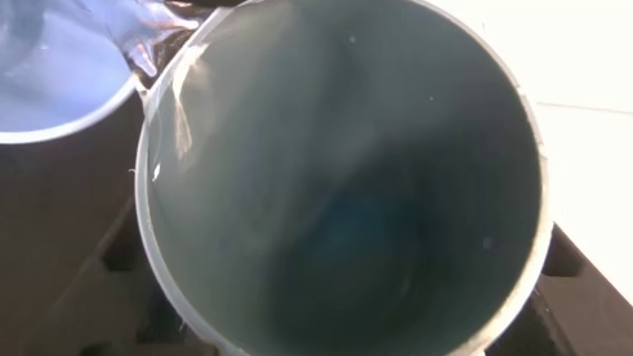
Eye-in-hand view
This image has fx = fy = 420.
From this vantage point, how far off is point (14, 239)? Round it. 20 centimeters
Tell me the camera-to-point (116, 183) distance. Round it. 23 centimeters
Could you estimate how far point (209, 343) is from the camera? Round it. 7 centimeters
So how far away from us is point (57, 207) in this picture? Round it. 21 centimeters
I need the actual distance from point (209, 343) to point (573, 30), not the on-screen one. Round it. 40 centimeters
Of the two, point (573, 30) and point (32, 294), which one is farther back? Point (573, 30)
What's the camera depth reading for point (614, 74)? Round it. 37 centimeters
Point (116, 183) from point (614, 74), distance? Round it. 40 centimeters
